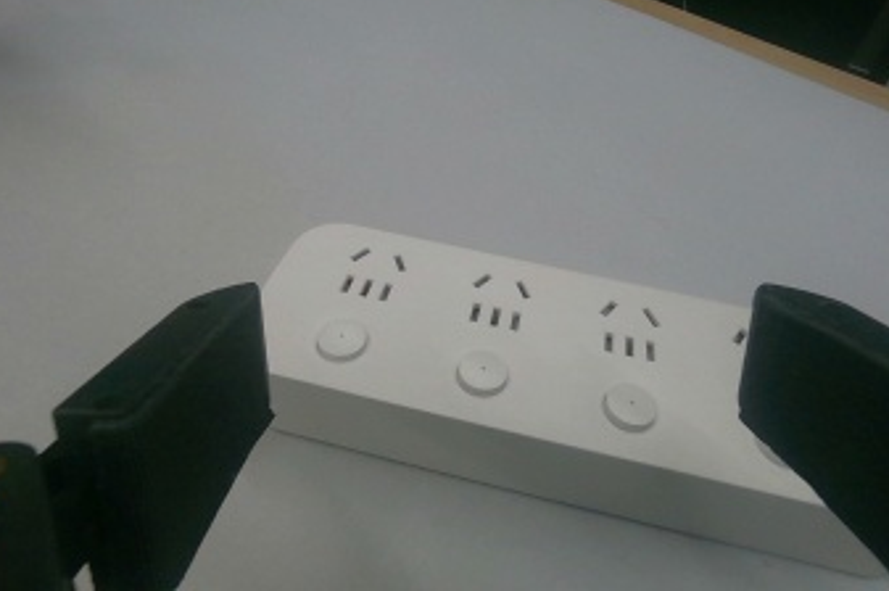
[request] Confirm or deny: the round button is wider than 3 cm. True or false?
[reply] false
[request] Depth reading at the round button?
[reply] 16.1 cm
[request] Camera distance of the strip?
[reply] 16.0 cm
